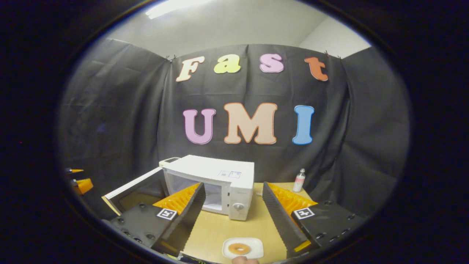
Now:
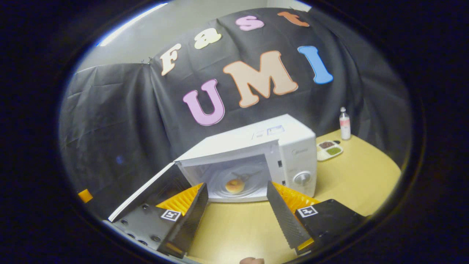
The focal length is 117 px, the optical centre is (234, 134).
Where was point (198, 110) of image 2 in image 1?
[191, 128]
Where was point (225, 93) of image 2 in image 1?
[217, 125]
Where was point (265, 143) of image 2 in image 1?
[223, 181]
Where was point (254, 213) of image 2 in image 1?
[203, 217]
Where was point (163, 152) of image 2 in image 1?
[148, 146]
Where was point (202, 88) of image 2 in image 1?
[202, 112]
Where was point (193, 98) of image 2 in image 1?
[192, 116]
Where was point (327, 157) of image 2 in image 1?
hidden
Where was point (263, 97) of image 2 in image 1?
[245, 141]
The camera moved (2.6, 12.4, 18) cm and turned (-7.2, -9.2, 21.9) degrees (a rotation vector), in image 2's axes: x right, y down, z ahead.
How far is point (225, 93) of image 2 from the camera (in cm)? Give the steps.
In image 1: (217, 125)
Lens distortion: too large to triangulate
Depth ~ 67.0 cm
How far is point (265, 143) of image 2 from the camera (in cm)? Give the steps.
In image 1: (223, 181)
Lens distortion: too large to triangulate
Depth ~ 25.5 cm
